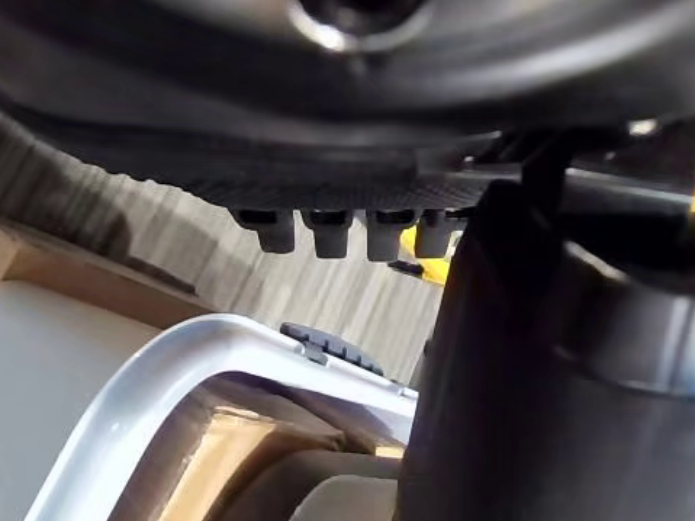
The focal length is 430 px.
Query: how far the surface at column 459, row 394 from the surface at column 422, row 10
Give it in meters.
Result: Around 0.048 meters
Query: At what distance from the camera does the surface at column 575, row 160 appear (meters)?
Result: Around 0.051 meters
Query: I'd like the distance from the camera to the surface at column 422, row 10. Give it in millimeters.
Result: Around 42 millimeters
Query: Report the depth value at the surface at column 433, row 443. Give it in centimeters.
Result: Around 6.6 centimeters
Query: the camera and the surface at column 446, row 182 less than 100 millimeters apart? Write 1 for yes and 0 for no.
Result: 1
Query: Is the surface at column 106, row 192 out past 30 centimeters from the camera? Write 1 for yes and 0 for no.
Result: 1
